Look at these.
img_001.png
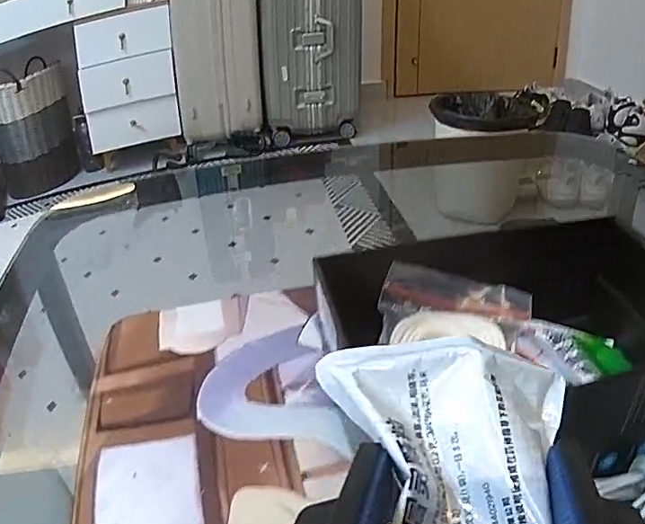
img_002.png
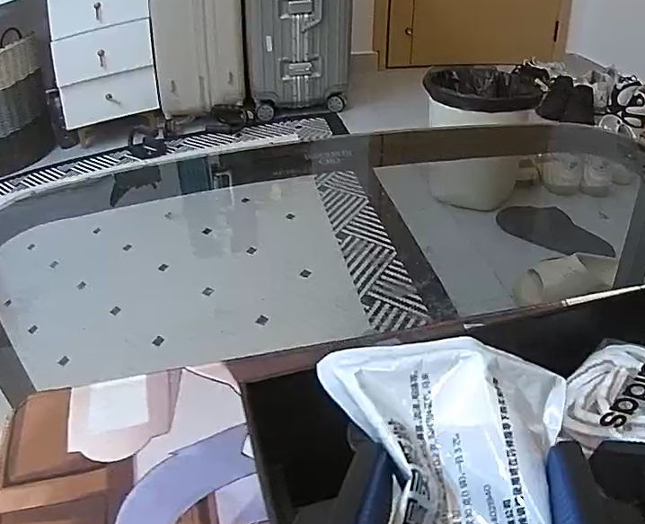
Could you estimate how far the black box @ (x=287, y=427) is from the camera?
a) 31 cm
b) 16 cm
b
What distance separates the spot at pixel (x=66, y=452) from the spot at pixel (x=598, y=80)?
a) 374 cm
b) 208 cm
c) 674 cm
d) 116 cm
b
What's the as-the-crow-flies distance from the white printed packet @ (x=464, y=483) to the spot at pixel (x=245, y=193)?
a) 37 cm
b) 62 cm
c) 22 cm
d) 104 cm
a
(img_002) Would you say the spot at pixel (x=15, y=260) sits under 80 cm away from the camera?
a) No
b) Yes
b
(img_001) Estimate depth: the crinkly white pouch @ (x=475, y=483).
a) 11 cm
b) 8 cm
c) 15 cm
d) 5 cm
a
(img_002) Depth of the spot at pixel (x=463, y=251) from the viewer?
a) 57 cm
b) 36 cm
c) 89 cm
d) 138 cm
b
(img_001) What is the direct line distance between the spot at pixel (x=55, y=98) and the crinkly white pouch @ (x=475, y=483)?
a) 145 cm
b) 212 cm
b
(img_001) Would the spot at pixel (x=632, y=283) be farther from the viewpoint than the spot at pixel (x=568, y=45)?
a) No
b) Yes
a
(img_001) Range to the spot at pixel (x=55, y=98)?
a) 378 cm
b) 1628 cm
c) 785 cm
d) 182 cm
d
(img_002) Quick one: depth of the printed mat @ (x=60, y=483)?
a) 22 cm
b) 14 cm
a
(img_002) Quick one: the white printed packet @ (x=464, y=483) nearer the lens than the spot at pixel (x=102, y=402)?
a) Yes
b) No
a
